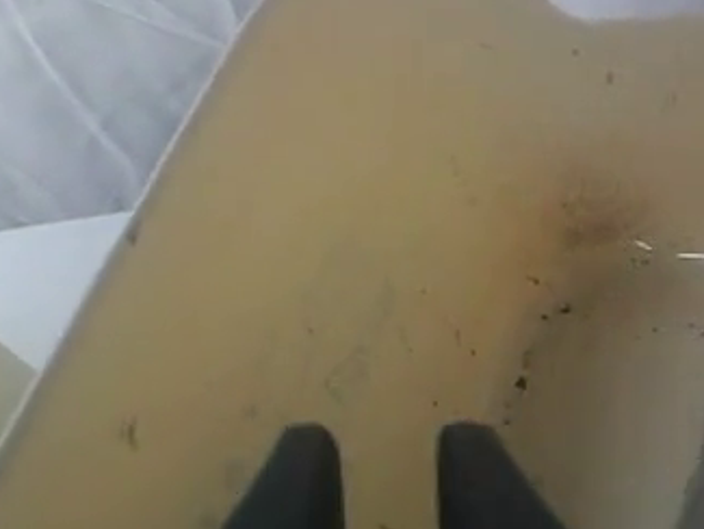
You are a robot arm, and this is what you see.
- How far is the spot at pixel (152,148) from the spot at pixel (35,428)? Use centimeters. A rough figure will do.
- ~38 centimeters
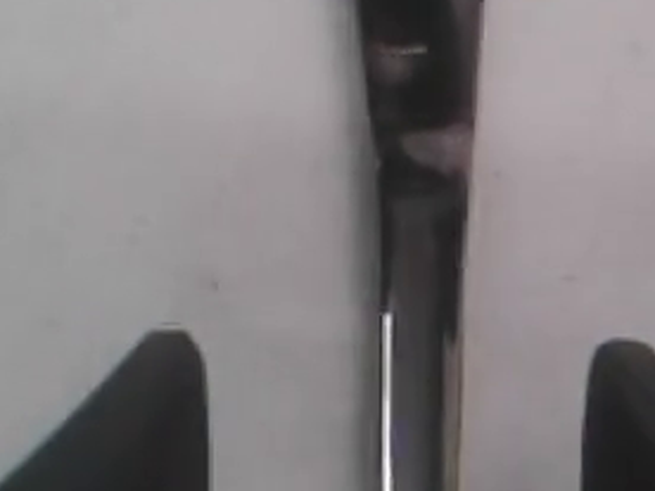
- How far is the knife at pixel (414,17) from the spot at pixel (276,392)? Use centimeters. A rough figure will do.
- ~5 centimeters
